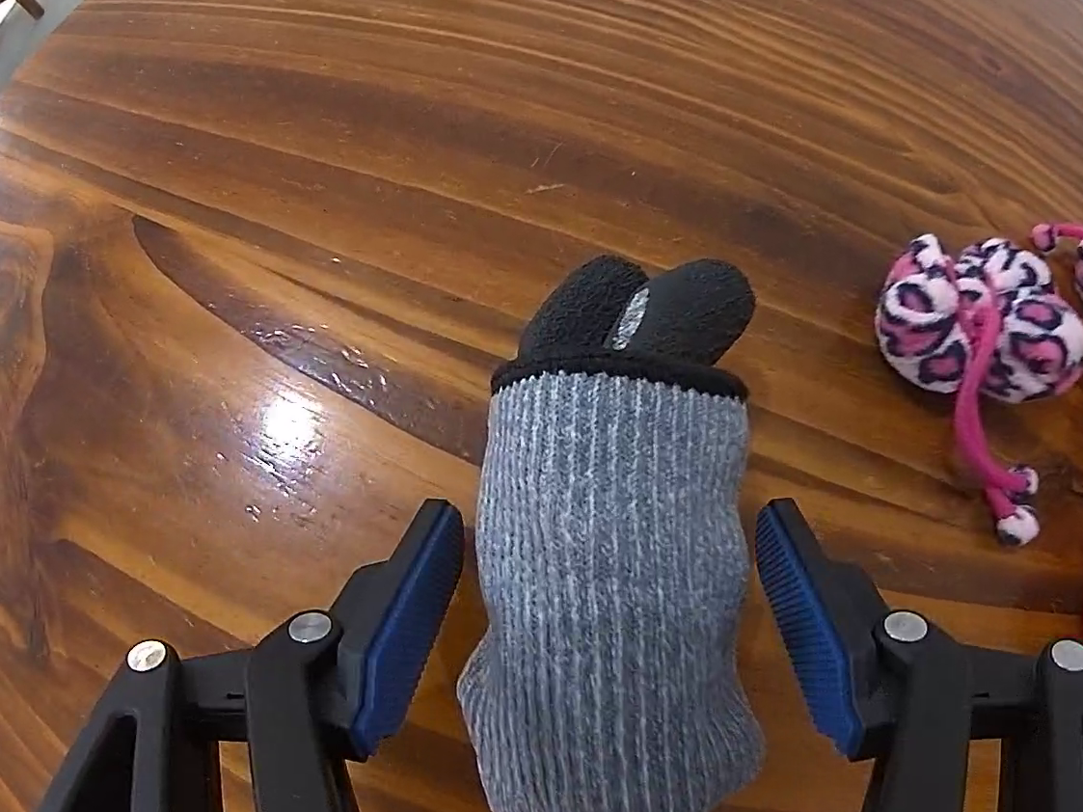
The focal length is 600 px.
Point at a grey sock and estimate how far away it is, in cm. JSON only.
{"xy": [602, 698], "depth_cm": 7.9}
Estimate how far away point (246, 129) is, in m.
0.163
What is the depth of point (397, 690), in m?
0.074
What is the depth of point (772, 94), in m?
0.202
